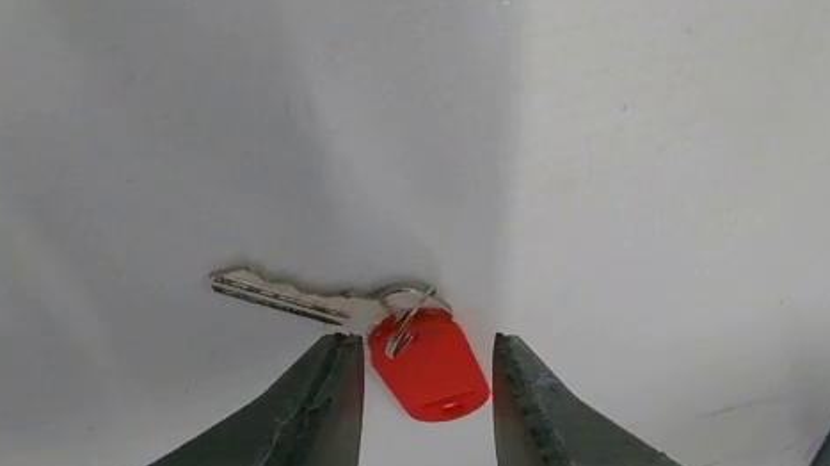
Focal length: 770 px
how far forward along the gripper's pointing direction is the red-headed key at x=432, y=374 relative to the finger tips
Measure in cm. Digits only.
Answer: 1.2
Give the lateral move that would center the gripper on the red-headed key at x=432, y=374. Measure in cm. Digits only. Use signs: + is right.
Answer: 0.1
